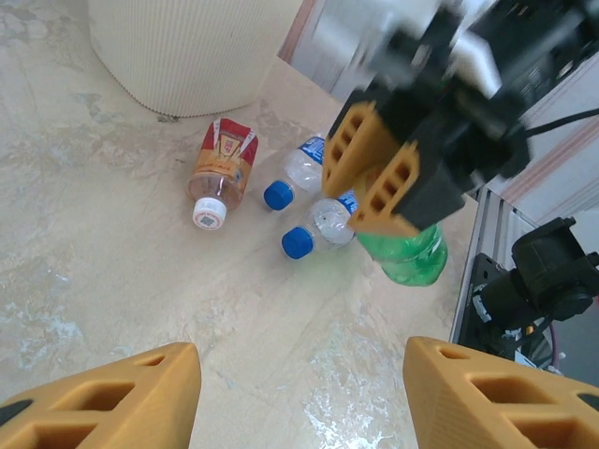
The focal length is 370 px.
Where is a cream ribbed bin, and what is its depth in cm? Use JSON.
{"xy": [188, 58], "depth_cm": 39.6}
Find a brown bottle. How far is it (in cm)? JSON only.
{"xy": [217, 184], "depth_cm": 35.8}
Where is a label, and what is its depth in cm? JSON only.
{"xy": [229, 145], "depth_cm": 38.3}
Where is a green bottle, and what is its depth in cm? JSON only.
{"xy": [413, 261], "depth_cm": 27.7}
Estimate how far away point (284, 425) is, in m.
0.29
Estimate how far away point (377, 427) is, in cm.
32.4
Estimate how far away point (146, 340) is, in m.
0.29
